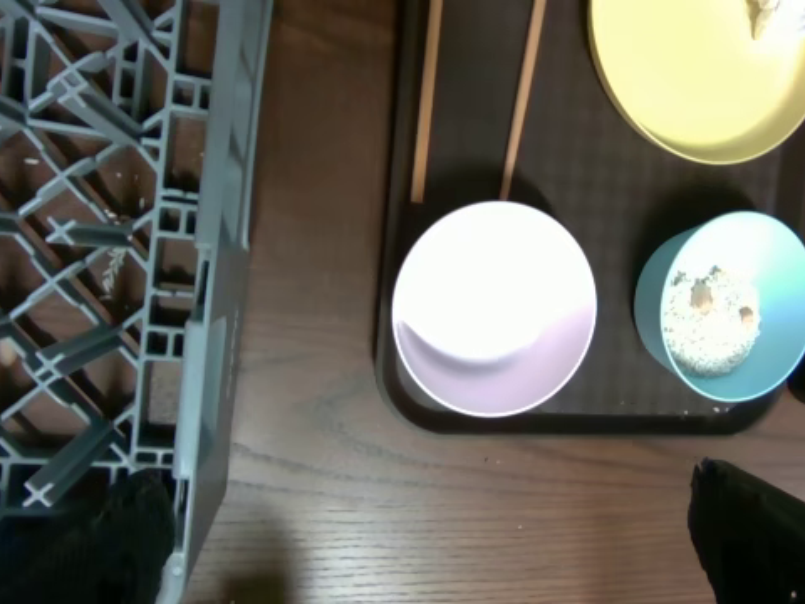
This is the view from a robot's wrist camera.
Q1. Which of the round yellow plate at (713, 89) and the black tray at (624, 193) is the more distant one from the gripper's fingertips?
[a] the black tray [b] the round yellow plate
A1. b

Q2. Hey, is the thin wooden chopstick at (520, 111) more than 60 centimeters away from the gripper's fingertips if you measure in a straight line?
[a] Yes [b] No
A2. b

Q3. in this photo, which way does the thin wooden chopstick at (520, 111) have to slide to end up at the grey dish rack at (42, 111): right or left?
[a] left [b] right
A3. a

